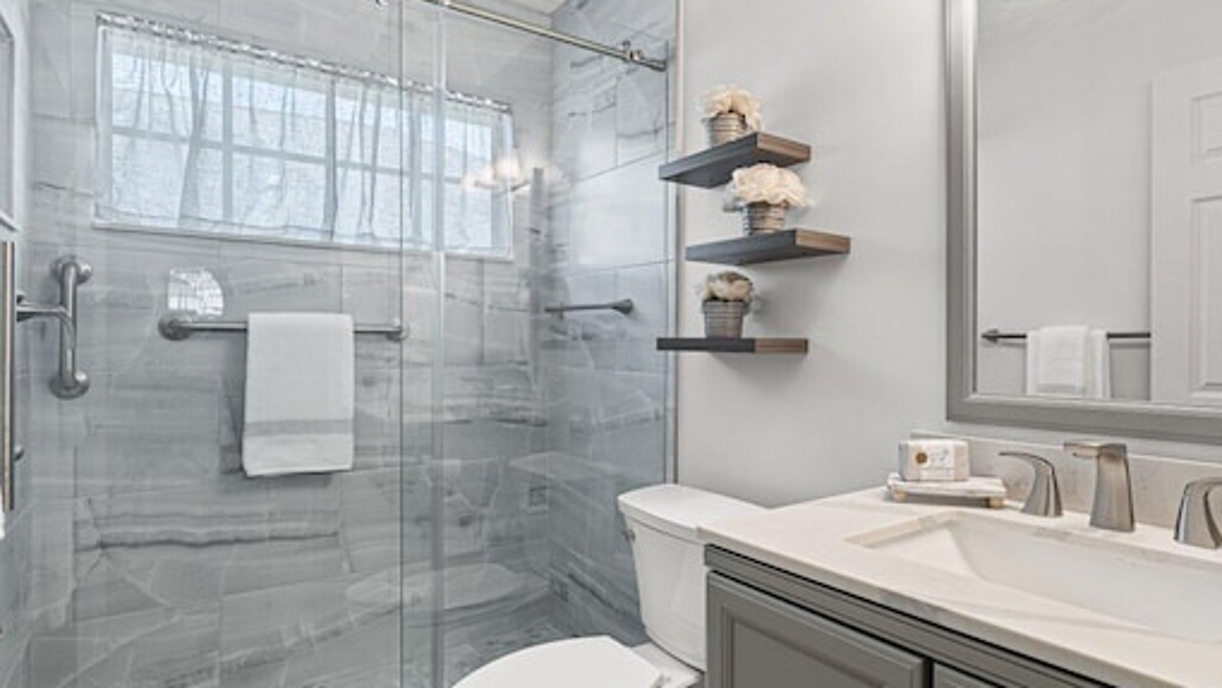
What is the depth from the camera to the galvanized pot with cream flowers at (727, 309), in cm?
168.0
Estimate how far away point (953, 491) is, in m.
1.181
